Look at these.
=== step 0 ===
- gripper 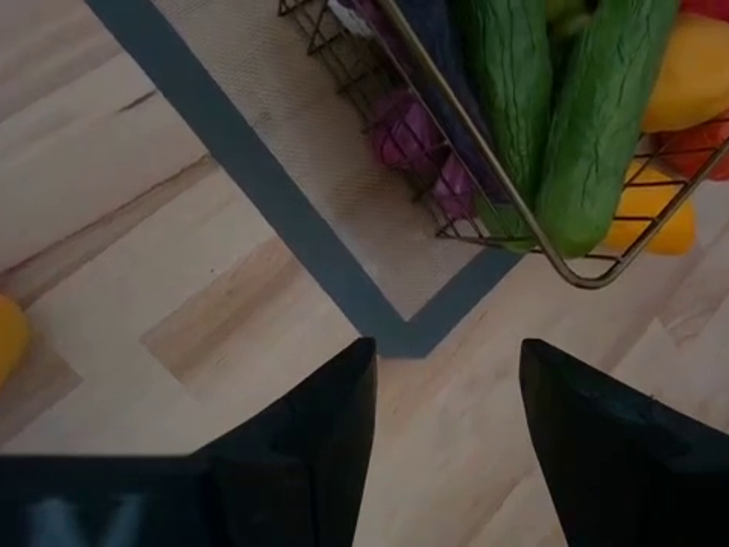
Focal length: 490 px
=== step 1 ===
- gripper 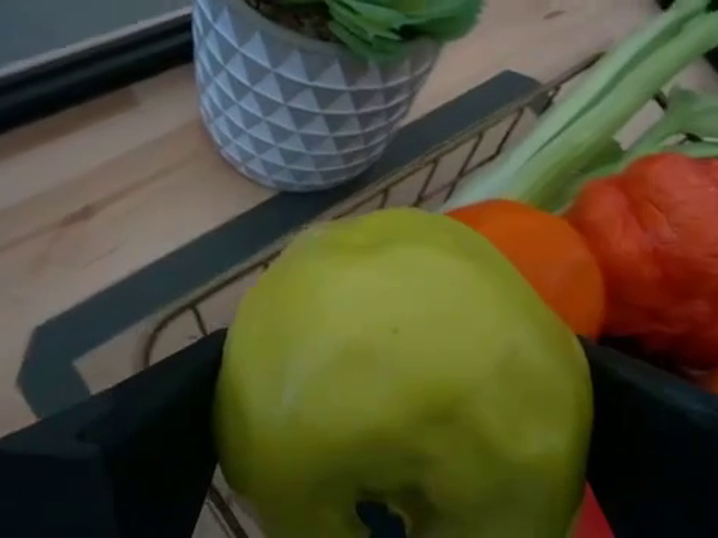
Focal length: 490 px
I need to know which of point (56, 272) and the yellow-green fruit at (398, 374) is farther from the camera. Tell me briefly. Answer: The more distant is point (56, 272).
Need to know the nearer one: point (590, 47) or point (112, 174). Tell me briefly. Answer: Point (112, 174), I think.
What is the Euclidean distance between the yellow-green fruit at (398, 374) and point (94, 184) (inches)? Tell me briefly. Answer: They're about 10.7in apart.
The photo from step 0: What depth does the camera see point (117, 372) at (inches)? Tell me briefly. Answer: Roughly 9.9in from the viewpoint.
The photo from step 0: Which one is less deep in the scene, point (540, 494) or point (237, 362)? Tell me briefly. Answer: Point (237, 362) is closer to the camera.
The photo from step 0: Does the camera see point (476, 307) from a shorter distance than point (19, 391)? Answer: No.
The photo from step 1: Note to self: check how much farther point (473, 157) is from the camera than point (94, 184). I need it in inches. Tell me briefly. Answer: 2.9in behind.
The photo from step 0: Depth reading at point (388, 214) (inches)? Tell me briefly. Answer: I'd say 11.7in.
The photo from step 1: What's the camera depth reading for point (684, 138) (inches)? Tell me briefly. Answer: That's 9.7in.
